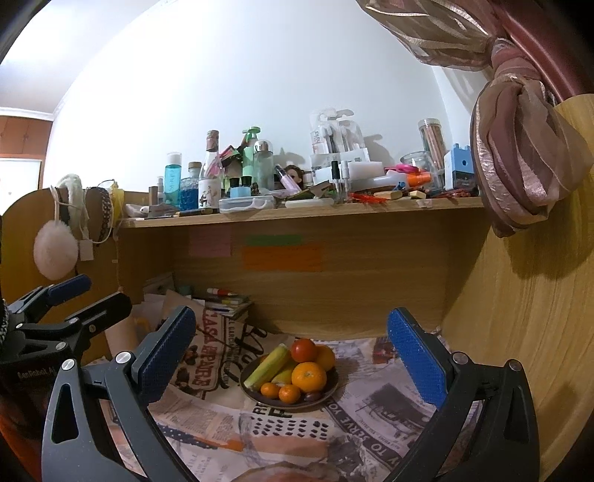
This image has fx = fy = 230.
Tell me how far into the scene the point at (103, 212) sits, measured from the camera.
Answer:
0.387 m
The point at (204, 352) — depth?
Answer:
0.482 m
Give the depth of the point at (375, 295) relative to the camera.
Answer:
0.516 m
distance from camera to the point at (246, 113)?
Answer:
0.561 m
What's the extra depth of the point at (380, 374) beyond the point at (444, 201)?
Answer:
0.144 m
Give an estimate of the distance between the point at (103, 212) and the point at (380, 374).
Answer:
0.706 m
